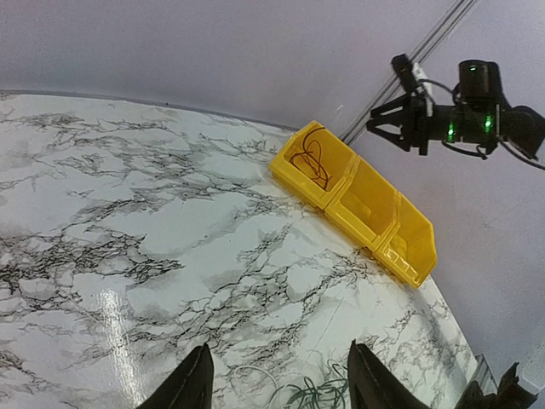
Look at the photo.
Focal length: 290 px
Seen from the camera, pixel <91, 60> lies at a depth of 36.6 centimetres.
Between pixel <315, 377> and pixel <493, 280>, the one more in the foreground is pixel <315, 377>.
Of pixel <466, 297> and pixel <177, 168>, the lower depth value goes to pixel <177, 168>.
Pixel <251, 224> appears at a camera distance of 41.2 centimetres.
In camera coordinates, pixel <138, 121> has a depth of 41.8 centimetres.
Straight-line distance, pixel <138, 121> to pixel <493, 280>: 80.8 centimetres.
